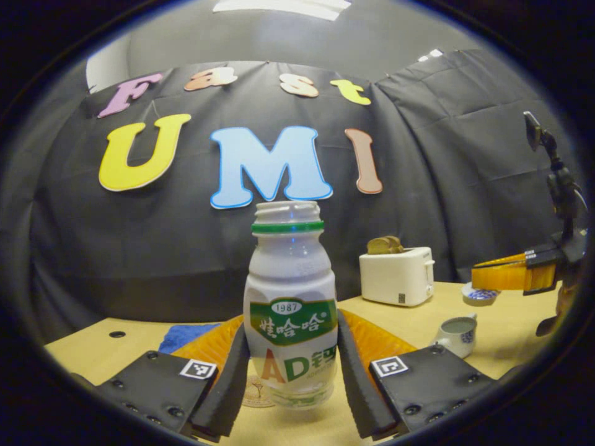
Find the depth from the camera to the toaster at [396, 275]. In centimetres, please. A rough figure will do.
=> 50
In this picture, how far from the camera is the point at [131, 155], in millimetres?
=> 443
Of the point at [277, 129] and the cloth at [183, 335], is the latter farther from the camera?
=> No
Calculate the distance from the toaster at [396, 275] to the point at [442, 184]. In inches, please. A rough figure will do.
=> 25
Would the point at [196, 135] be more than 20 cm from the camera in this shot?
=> Yes
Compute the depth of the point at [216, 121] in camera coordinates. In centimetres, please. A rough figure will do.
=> 56
